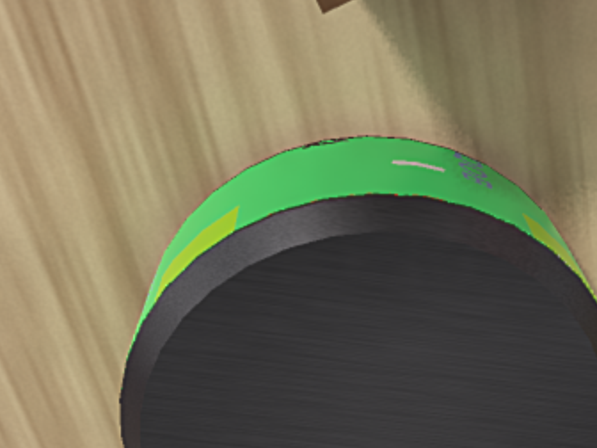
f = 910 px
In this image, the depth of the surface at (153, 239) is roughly 17.2 centimetres.
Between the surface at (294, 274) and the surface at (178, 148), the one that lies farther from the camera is the surface at (178, 148).
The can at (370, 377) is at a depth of 14.2 centimetres.
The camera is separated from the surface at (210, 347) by 14.0 centimetres.
